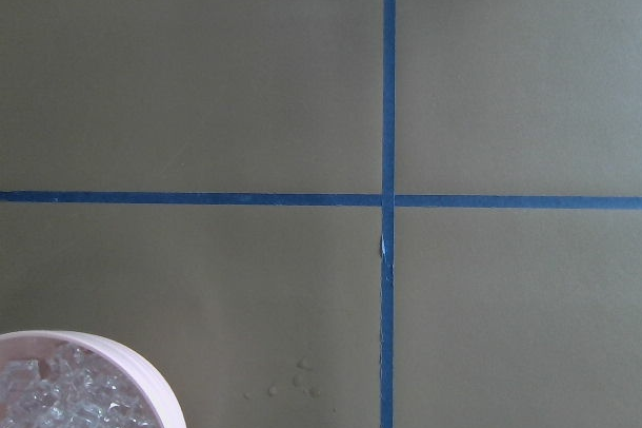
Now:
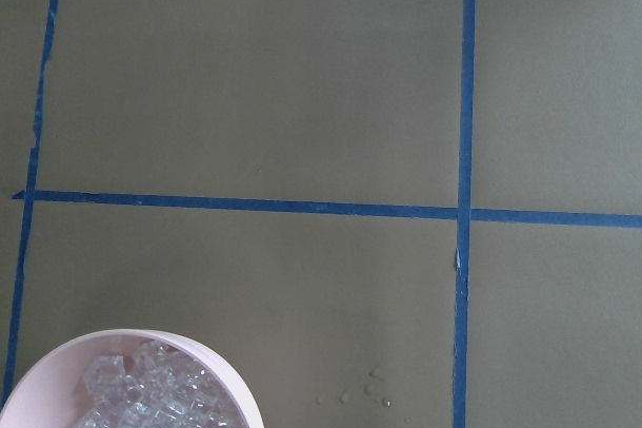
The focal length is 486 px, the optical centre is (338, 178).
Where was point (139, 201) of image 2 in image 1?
[55, 199]
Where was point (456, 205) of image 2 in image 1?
[380, 191]
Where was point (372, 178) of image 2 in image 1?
[296, 167]
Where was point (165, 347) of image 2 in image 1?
[82, 349]
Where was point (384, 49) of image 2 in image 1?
[306, 36]
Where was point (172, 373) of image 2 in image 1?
[89, 375]
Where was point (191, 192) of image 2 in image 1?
[109, 187]
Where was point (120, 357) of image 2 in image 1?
[35, 362]
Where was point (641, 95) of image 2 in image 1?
[556, 78]
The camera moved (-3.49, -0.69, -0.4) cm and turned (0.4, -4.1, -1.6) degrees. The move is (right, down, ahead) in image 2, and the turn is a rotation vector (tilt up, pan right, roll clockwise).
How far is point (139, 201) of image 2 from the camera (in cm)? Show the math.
Same point in image 1: (55, 199)
Lens distortion: small
With the camera's turn undone = (55, 199) rotated by (-0.4, 4.1, 1.6) degrees = (99, 194)
Disparity in x = 99 - 139 = -40 px
Pixels from centre = 99 - 338 = -239 px
Depth = (focal length * move right - pixels from centre * move ahead) / disparity = (486 * (-3.49) - (-239) * (-0.4)) / (-40) = (-1696.14 - 95.6) / (-40) = -1791.74 / (-40) = 44.8 cm
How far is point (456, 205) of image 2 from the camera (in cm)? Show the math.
Same point in image 1: (380, 191)
Lens distortion: small
With the camera's turn undone = (380, 191) rotated by (-0.4, 4.1, 1.6) degrees = (415, 196)
Disparity in x = 415 - 456 = -41 px
Pixels from centre = 415 - 338 = 77 px
Depth = (focal length * move right - pixels from centre * move ahead) / disparity = (486 * (-3.49) - 77 * (-0.4)) / (-41) = (-1696.14 - (-30.8)) / (-41) = -1665.34 / (-41) = 40.6 cm
